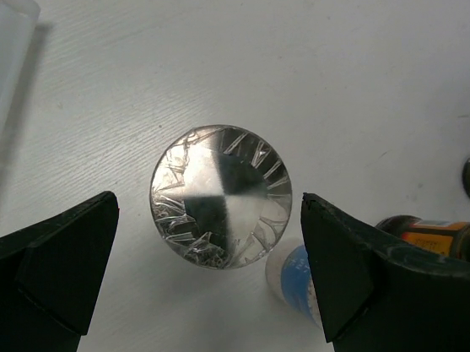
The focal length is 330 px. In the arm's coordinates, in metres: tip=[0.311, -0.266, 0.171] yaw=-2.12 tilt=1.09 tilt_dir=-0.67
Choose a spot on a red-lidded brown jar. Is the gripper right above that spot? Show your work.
Red-lidded brown jar: pixel (468, 241)
Going straight down, the gripper lands at: (203, 201)
Gap right in the picture ≈ 0.192 m
Gap up in the picture ≈ -0.022 m
Picture right, in the arm's axes = (cos(yaw), sin(yaw)) = (cos(-2.12), sin(-2.12)) = (-0.522, -0.853)
Picture up, in the arm's axes = (-sin(yaw), cos(yaw)) = (0.853, -0.522)
Move = gap right * picture right + gap up * picture up = 0.192 * (-0.522, -0.853) + (-0.022) * (0.853, -0.522) = (-0.119, -0.152) m
Target = tip + move = (0.311, -0.266) + (-0.119, -0.152) = (0.192, -0.418) m
Length of the move = sqrt((-0.119)^2 + (-0.152)^2) = 0.193 m
Lined up (within 0.02 m)? 0.193 >= 0.02, so no
